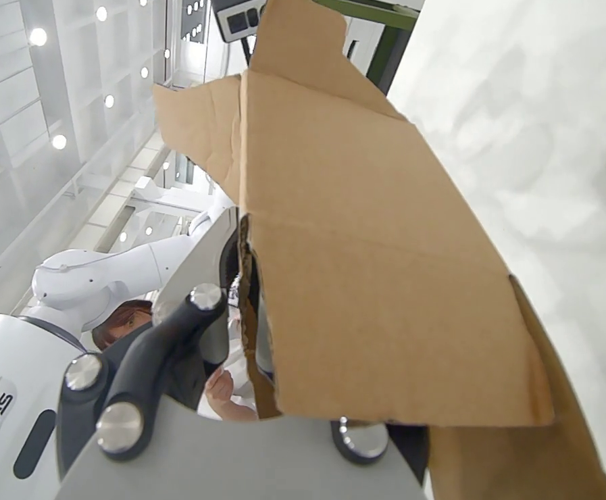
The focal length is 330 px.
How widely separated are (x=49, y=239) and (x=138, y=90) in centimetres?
322.1

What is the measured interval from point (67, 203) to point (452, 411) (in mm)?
5778

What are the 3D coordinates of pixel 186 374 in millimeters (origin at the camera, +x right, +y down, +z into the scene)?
(-28, 29, 77)

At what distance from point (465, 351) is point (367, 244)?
34 millimetres

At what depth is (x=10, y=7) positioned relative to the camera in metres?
2.90

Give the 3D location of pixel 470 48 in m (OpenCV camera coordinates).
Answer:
(0.178, -0.211, 0.326)

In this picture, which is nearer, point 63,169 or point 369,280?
point 369,280

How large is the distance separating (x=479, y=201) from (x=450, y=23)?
231 millimetres

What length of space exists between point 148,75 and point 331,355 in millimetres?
7162

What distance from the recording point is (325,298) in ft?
0.25

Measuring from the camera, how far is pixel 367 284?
8.3cm

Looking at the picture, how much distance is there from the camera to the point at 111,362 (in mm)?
72

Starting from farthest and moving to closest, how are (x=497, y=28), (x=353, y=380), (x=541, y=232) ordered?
(x=497, y=28) > (x=541, y=232) > (x=353, y=380)

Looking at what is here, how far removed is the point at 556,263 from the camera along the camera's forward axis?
9.04 inches

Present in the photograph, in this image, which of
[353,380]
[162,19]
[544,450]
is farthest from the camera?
[162,19]

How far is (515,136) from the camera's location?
0.883ft

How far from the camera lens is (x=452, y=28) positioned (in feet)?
1.18

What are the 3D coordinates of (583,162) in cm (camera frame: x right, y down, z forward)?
(18.0, -5.5, 21.3)

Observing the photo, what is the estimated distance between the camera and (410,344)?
0.08 m

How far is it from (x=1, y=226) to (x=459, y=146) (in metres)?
5.43

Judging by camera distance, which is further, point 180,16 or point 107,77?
point 180,16

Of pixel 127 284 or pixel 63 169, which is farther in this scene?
pixel 63 169

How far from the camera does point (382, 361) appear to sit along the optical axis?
74 millimetres
